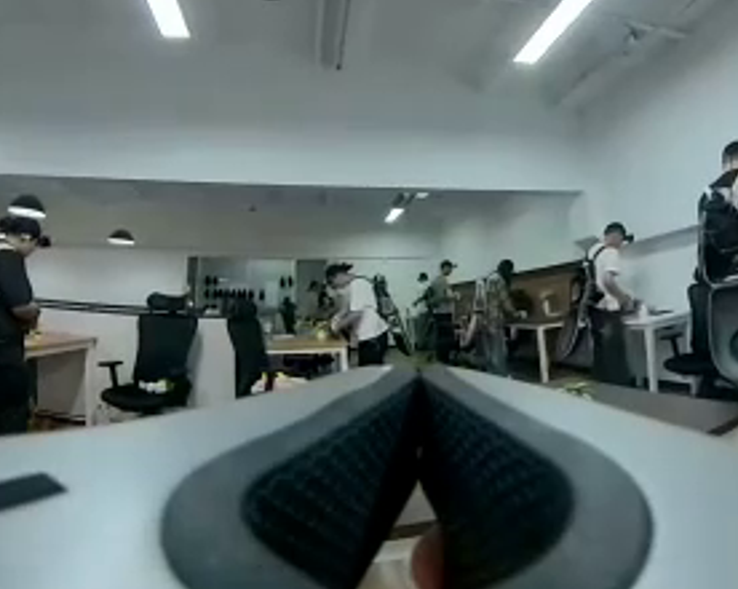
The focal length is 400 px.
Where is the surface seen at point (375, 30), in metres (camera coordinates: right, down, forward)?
(0.004, -2.352, 3.125)

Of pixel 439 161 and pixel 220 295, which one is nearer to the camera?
pixel 439 161

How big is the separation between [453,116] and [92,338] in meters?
3.878

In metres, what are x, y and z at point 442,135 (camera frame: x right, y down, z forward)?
(0.715, -1.554, 3.713)

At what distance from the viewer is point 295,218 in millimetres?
5933

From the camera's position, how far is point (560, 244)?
498.5 cm

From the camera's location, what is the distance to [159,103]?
3367 millimetres

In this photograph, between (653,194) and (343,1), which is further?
(653,194)

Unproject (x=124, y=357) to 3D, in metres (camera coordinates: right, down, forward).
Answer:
(-2.013, 0.600, 3.277)

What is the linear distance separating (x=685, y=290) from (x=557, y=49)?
2576 millimetres

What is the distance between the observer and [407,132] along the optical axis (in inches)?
144.49

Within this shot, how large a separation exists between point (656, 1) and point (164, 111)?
450.0cm

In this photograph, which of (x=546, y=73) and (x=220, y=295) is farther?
(x=220, y=295)

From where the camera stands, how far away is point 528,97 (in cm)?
381.8

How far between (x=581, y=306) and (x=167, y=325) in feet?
11.334

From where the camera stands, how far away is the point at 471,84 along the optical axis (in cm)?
374.6

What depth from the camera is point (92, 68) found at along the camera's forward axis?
10.669 feet

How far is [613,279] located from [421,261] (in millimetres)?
3355

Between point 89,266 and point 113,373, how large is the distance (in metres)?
3.962

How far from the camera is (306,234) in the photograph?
5.962m

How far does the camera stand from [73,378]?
126.05 inches

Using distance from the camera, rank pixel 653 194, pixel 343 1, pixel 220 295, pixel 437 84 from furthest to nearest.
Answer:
pixel 220 295
pixel 437 84
pixel 653 194
pixel 343 1

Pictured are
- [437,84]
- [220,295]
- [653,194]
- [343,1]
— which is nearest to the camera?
[343,1]
